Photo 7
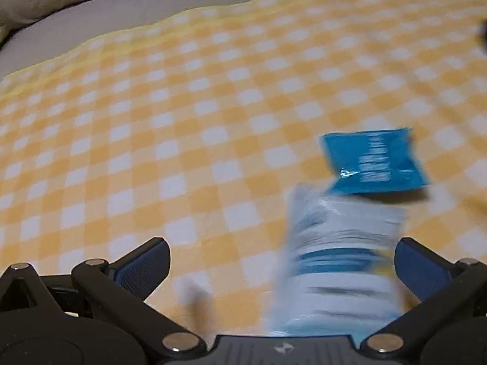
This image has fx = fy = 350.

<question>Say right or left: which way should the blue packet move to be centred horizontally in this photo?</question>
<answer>left</answer>
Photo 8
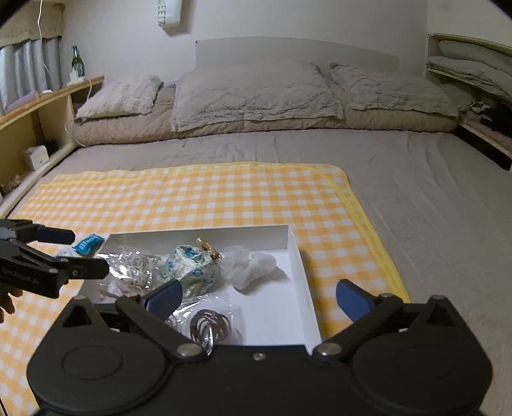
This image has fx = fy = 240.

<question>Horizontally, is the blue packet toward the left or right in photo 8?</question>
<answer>left</answer>
